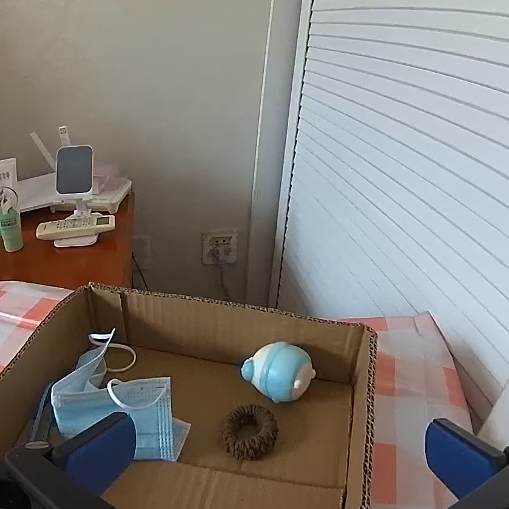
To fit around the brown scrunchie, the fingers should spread 1.6 inches.
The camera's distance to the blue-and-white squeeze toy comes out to 13.4 inches.
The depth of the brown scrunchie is 12.9 inches.
